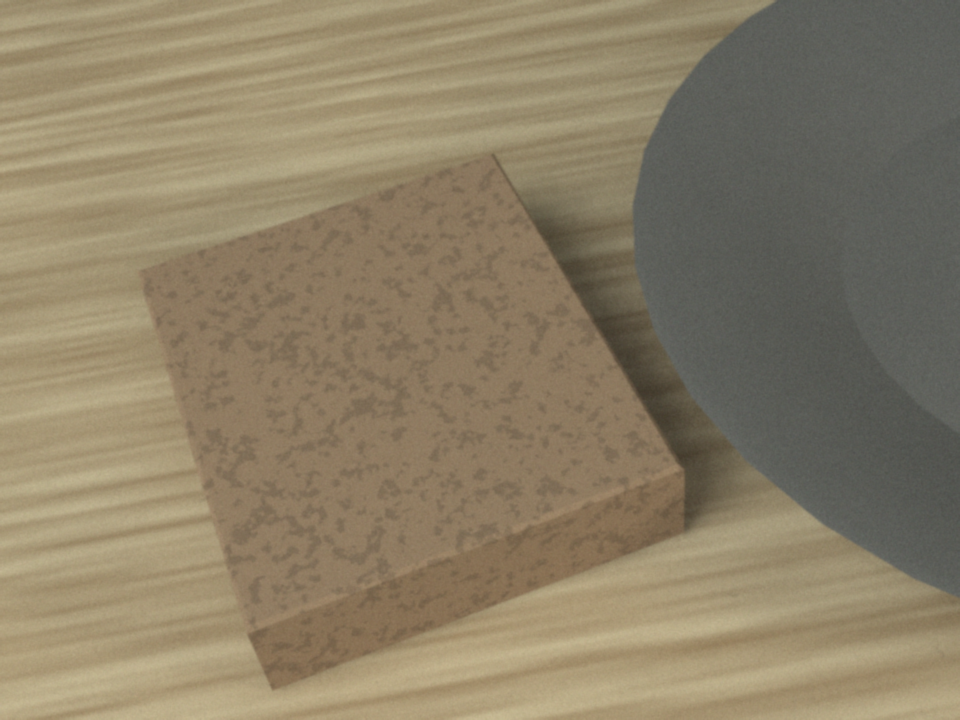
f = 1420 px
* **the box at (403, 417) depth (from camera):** 25 cm
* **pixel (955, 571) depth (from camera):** 22 cm
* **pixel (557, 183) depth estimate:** 31 cm
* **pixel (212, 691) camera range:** 24 cm
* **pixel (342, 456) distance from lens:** 24 cm
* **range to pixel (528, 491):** 24 cm
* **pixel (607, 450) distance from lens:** 24 cm
